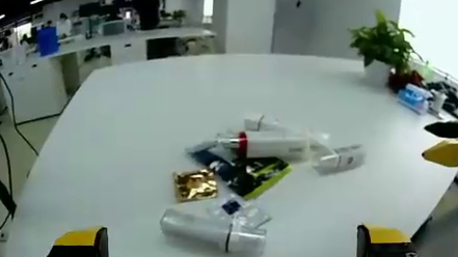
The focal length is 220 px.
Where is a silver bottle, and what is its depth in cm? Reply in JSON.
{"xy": [213, 230], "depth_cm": 22.6}
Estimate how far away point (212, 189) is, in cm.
31.6
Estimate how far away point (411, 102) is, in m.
0.649
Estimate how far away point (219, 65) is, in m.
0.952
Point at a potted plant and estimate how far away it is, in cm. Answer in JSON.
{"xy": [384, 46], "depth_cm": 75.2}
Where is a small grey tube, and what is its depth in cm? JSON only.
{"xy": [340, 156], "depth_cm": 34.9}
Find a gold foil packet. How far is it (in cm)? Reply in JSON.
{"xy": [195, 183], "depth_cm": 32.4}
